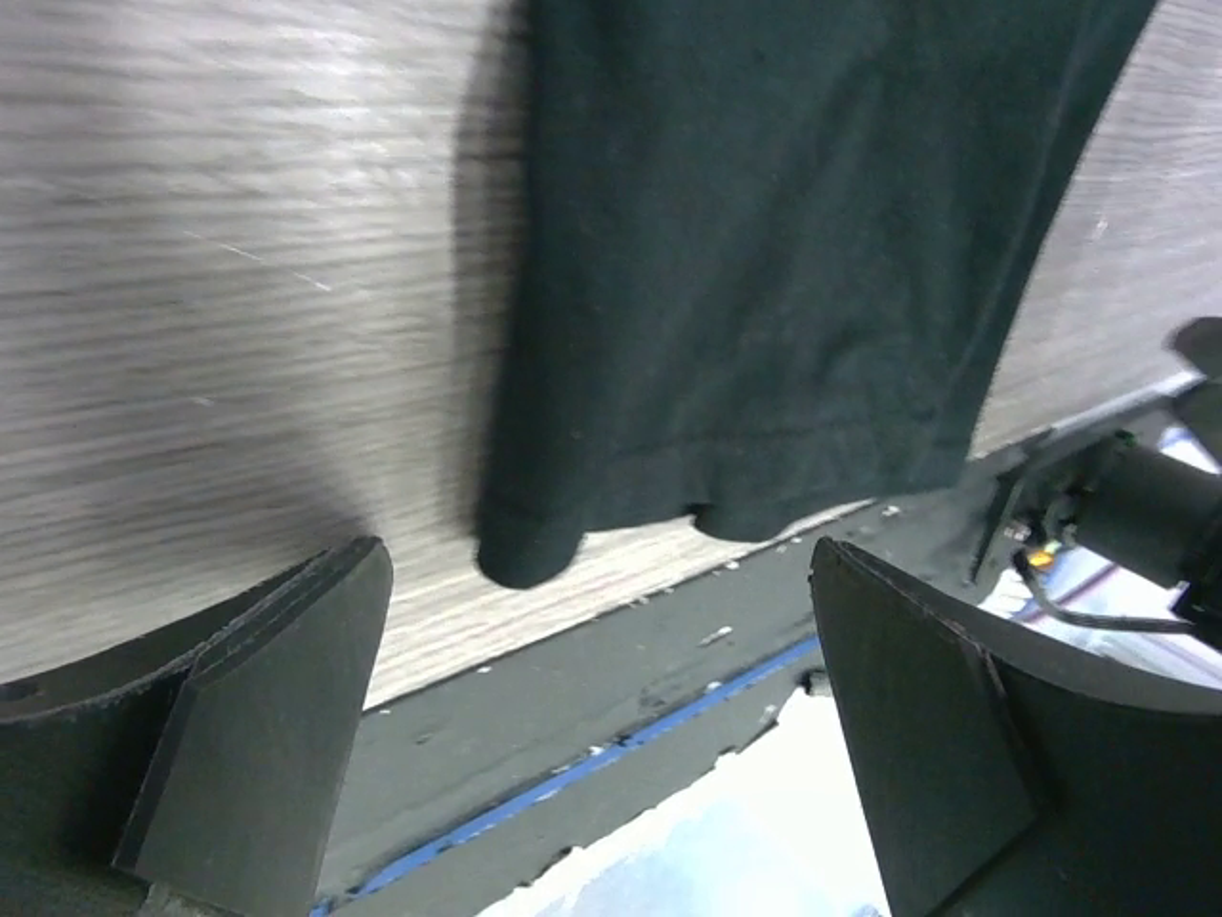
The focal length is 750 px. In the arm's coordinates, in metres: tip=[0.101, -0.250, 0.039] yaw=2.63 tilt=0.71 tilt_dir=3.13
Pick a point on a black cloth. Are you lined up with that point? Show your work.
Black cloth: at (791, 199)
Going straight down, the gripper lands at: (560, 524)
Offset right in the image ~ 0.072 m
Offset up in the image ~ 0.055 m
Image right, in the arm's axes = (cos(yaw), sin(yaw)) = (cos(2.63), sin(2.63)) = (-0.872, 0.490)
Image up, in the arm's axes = (-sin(yaw), cos(yaw)) = (-0.490, -0.872)
Move = offset right * image right + offset up * image up = 0.072 * (-0.872, 0.490) + 0.055 * (-0.490, -0.872) = (-0.090, -0.013) m
New position = tip + move = (0.101, -0.250) + (-0.090, -0.013) = (0.011, -0.263) m
Length of the move = sqrt((-0.090)**2 + (-0.013)**2) = 0.091 m
Lined up (within 0.02 m)? 0.091 >= 0.02, so no
